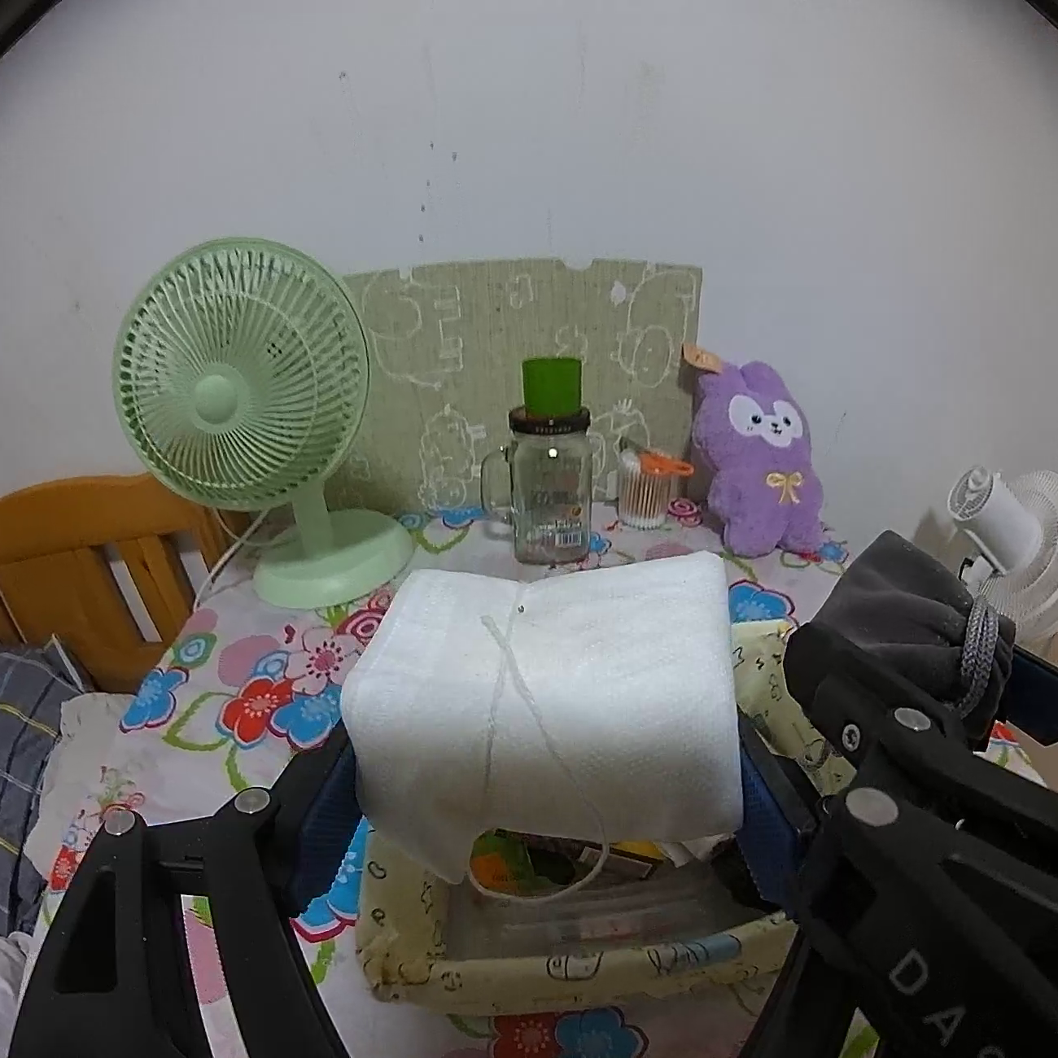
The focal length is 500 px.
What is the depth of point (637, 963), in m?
0.106
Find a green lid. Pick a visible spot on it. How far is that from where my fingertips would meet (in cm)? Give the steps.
Where the fingertips would meet: at (541, 699), depth ~ 13.1 cm
Green lid: at (553, 380), depth ~ 39.6 cm
Ahead = object depth - fingertip depth = 39.6 - 13.1 = 26.5 cm
Right of the fingertips ~ 0.9 cm
Down from the fingertips ~ -19.1 cm
Total distance = sqrt(ahead**2 + right**2 + down**2) = sqrt(26.5**2 + 0.9**2 + (-19.1)**2) = 32.7 cm
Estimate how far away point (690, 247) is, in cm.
44.5
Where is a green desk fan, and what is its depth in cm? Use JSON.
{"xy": [241, 365], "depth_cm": 26.8}
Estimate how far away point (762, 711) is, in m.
0.242
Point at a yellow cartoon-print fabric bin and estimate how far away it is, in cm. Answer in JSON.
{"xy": [404, 902], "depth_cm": 13.8}
